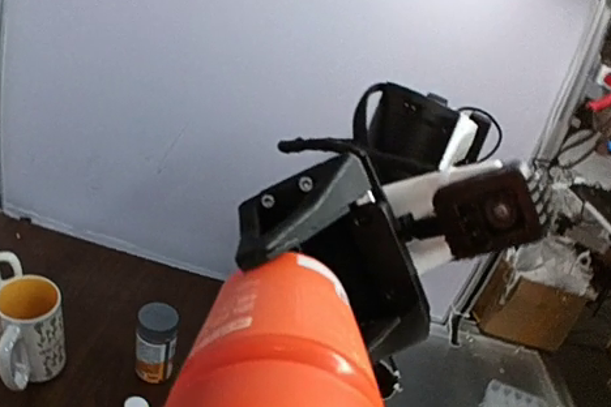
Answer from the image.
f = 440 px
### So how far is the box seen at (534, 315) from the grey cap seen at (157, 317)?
The distance separating the box seen at (534, 315) and the grey cap seen at (157, 317) is roughly 76.1 cm.

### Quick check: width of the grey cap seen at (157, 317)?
Width-wise, the grey cap seen at (157, 317) comes in at 4.9 cm.

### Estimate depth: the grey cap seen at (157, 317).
The depth of the grey cap seen at (157, 317) is 53.4 cm.

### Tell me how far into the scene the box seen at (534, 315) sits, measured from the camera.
The range from the camera to the box seen at (534, 315) is 80.9 cm.

